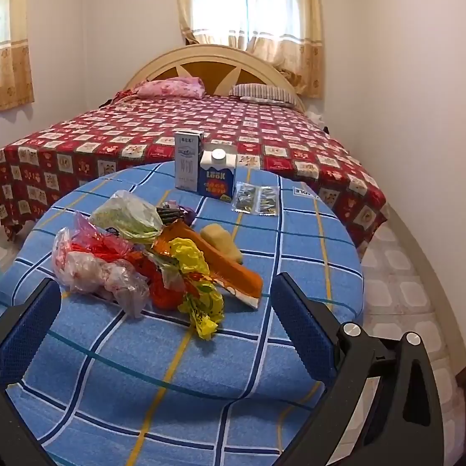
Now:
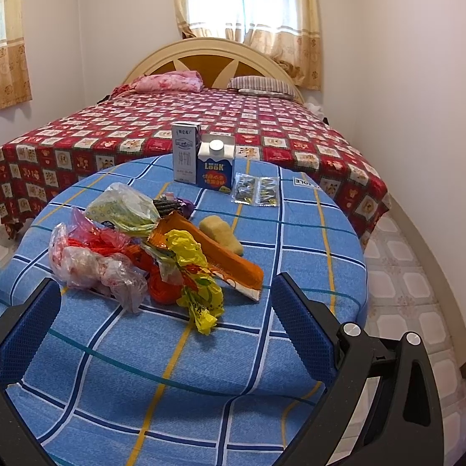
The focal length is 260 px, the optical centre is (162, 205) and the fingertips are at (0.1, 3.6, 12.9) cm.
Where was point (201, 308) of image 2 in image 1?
[202, 314]
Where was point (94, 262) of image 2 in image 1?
[98, 267]
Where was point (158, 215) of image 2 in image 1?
[162, 223]
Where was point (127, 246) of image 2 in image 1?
[130, 252]
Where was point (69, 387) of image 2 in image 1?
[70, 389]
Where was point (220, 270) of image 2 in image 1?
[220, 278]
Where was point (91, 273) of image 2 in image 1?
[94, 278]
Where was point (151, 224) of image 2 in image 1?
[154, 232]
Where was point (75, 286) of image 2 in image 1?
[78, 290]
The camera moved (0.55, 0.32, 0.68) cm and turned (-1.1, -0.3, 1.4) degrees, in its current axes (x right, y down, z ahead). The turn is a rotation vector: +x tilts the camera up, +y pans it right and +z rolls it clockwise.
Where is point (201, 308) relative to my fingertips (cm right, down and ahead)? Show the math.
Match in image 1: (202, 314)
Lens distortion: small
Without the rotation = (202, 314) rotated by (1.1, 0.3, -1.4) degrees = (206, 307)
Parallax in x = 206 − 201 = 5 px, too small to triangulate
Estimated depth ≈ 23.5 cm
Right of the camera ≈ 3.7 cm
Down from the camera ≈ 10.0 cm
Offset = (right, down, depth) − fingertips = (3.7, 10.0, 23.5) − (0.1, 3.6, 12.9) = (3.6, 6.4, 10.6) cm
Between the fingers? no
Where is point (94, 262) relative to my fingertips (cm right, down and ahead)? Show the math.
Match in image 1: (98, 267)
Lens distortion: small
Without the rotation = (98, 267) rotated by (1.1, 0.3, -1.4) degrees = (101, 263)
Parallax in x = 101 − 94 = 7 px, too small to triangulate
Estimated depth ≈ 28.3 cm
Right of the camera ≈ -7.7 cm
Down from the camera ≈ 6.5 cm
Offset = (right, down, depth) − fingertips = (-7.7, 6.5, 28.3) − (0.1, 3.6, 12.9) = (-7.8, 2.9, 15.4) cm
Between the fingers? no
